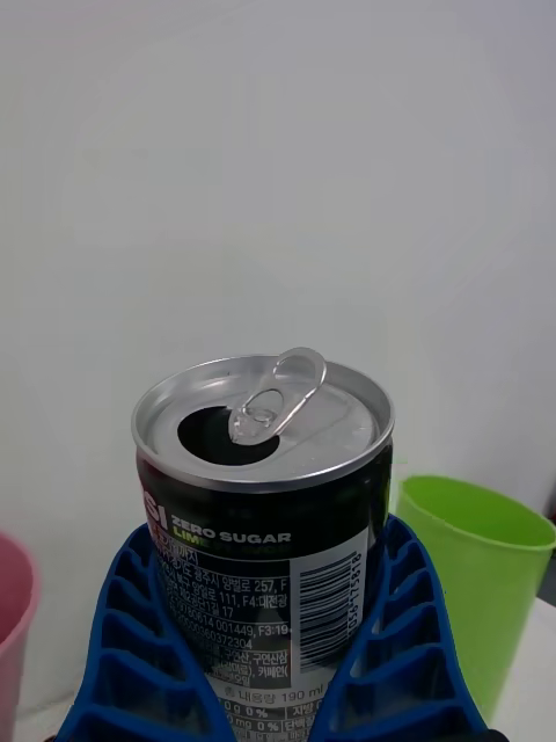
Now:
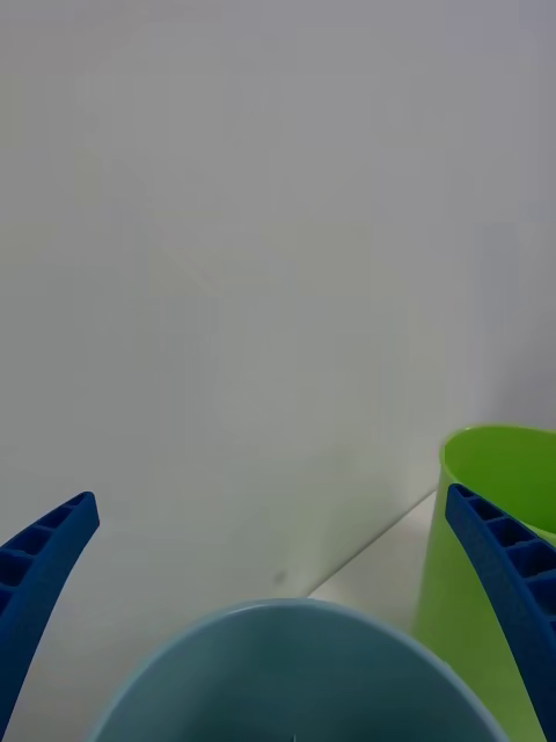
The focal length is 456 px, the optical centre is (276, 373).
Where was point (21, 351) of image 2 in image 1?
[154, 349]
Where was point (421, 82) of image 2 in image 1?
[415, 236]
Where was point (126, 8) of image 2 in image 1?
[253, 182]
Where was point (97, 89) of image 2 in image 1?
[229, 217]
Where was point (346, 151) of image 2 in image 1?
[361, 270]
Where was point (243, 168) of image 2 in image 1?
[296, 270]
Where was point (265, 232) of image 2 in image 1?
[302, 310]
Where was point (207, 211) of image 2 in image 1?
[271, 291]
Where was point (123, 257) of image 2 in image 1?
[220, 308]
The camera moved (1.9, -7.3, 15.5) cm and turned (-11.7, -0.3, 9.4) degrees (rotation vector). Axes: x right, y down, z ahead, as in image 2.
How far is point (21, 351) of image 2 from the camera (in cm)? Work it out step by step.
Same point in image 1: (154, 349)
Lens distortion: small
Without the rotation = (154, 349) rotated by (11.7, 0.3, -9.4) degrees = (143, 275)
Parallax in x = 143 − 21 = 122 px
Pixels from centre = 143 − 276 = -133 px
Depth = (focal length × move right − pixels from centre × move ahead) ÷ parallax = (456 × 1.9 − (-133) × 15.5) ÷ 122 = (866.4 − (-2061.5)) ÷ 122 = 2927.9 ÷ 122 = 24.0 cm
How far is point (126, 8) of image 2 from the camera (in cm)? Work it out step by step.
Same point in image 1: (253, 182)
Lens distortion: small
Without the rotation = (253, 182) rotated by (11.7, 0.3, -9.4) degrees = (210, 68)
Parallax in x = 210 − 126 = 84 px
Pixels from centre = 210 − 276 = -66 px
Depth = (focal length × move right − pixels from centre × move ahead) ÷ parallax = (456 × 1.9 − (-66) × 15.5) ÷ 84 = (866.4 − (-1023)) ÷ 84 = 1889.4 ÷ 84 = 22.5 cm
